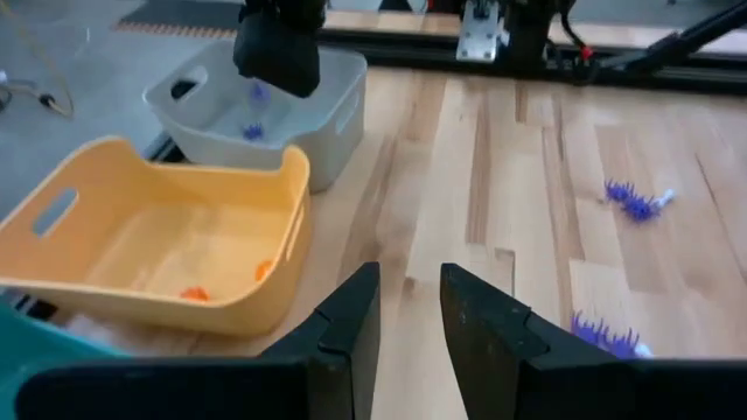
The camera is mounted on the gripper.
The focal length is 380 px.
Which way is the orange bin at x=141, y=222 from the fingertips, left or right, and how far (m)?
Something like 0.231 metres left.
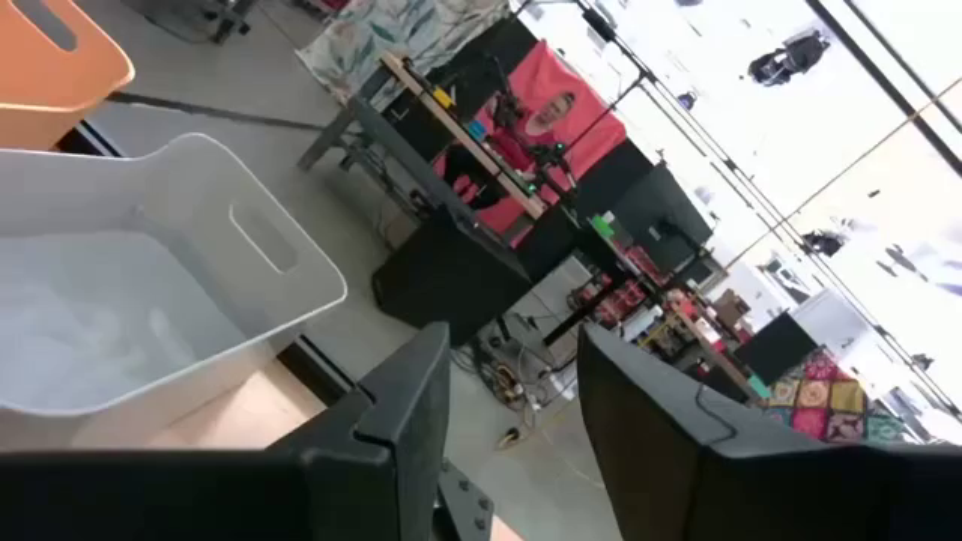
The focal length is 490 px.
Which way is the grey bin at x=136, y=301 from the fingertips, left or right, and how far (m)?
Something like 0.198 metres left.
